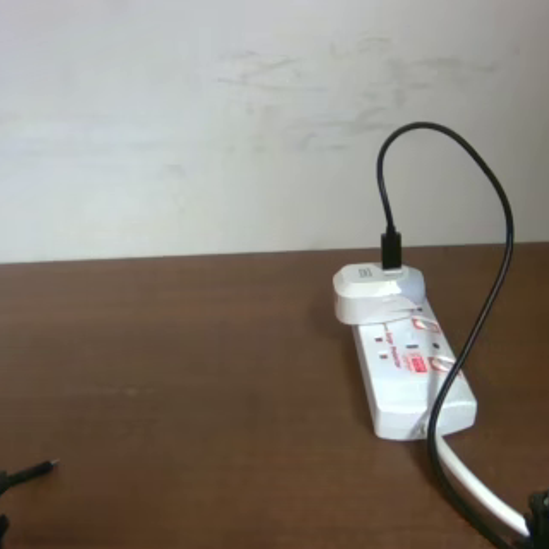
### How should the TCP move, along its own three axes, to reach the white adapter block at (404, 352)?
Right 9.4 centimetres, then down 12.0 centimetres, then forward 27.2 centimetres.

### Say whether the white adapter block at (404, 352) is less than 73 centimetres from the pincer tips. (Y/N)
Y.

